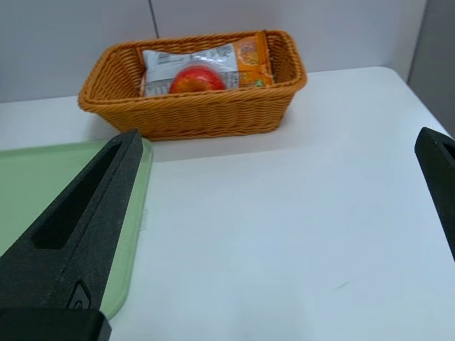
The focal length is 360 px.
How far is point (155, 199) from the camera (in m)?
0.42
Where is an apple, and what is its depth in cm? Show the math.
Location: (197, 78)
Endpoints: (173, 80), (220, 76)
Size in the image = √((220 - 173)² + (80 - 76)²) = 47 px
Real size ≈ 6.2 cm
Distance = focal length · real size / size in the image = 360 · 6.2 / 47 = 47.5 cm
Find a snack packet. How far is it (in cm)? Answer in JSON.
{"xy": [239, 60], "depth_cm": 52.8}
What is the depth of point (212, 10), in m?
0.56
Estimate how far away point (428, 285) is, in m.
0.32
